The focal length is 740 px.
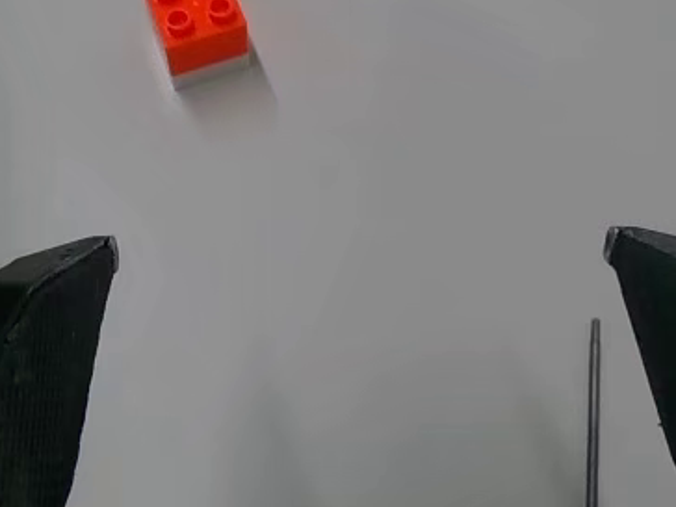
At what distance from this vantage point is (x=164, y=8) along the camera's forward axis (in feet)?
0.82

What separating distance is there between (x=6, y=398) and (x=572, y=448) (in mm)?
218

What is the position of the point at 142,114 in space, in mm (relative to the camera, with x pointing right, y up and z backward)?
(-76, 54, -274)

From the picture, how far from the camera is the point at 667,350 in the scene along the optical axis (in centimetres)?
9.2

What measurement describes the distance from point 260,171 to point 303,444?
0.324 ft

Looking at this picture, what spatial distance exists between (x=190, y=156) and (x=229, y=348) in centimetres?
7.4

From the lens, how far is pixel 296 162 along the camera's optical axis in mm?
274

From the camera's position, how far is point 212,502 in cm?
23.3

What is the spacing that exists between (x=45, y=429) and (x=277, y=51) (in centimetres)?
23.3

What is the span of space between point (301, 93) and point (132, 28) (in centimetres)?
7.4

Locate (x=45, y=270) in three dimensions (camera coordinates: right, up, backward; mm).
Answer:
(-33, -2, -82)

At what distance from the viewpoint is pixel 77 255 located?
0.09 metres

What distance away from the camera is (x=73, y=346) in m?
0.09

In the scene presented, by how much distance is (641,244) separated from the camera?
0.10 meters

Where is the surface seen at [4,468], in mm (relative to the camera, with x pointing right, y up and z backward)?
(-31, -20, -66)

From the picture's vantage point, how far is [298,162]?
274 mm

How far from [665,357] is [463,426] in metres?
0.16

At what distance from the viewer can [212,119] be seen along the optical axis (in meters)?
0.28
